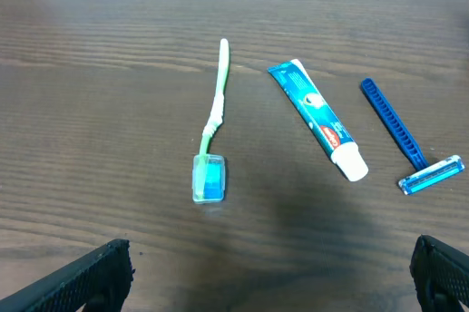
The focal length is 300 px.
width of the toothpaste tube at (338,144) ... 23mm
camera depth of the blue razor at (431,174) ... 214mm
depth at the toothpaste tube at (338,144) ... 221mm
